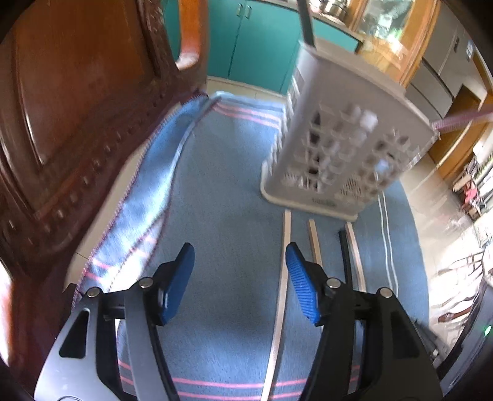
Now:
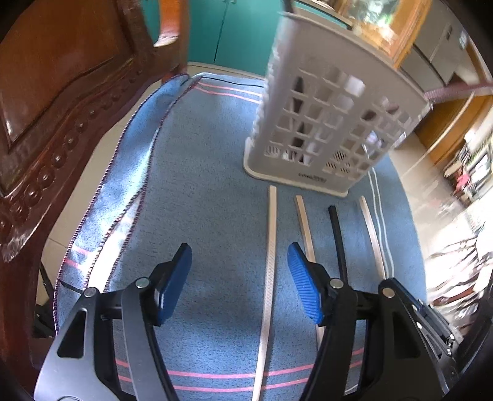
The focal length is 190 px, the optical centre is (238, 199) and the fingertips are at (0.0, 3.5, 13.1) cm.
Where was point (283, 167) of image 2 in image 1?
[298, 193]
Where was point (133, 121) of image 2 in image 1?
[154, 141]
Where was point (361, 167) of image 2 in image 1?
[371, 193]
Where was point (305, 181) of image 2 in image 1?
[318, 206]
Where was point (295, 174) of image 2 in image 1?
[309, 199]
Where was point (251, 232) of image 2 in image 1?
[266, 254]
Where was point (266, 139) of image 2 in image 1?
[283, 168]
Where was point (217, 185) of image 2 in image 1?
[236, 210]
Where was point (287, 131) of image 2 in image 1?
[304, 162]
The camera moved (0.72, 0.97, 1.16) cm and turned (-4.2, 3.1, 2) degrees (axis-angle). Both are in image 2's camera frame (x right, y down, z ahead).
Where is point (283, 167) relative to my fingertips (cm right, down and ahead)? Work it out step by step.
In image 1: (298, 193)
Lens distortion: too large to triangulate
Estimated depth ≈ 18.2 cm
Right of the camera ≈ 4.4 cm
Down from the camera ≈ -3.2 cm
Offset = (right, down, depth) - fingertips = (4.4, -3.2, 18.2) - (0.0, 3.5, 13.1) = (4.4, -6.7, 5.1) cm
If I closed now, would that point be between the fingertips? no
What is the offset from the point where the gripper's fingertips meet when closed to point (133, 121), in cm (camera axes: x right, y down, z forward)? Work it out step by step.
In image 1: (154, 141)
Lens distortion: too large to triangulate
Estimated depth ≈ 17.3 cm
Right of the camera ≈ -11.6 cm
Down from the camera ≈ -8.6 cm
Offset = (right, down, depth) - fingertips = (-11.6, -8.6, 17.3) - (0.0, 3.5, 13.1) = (-11.6, -12.1, 4.2) cm
If I closed now, would that point be between the fingertips? no
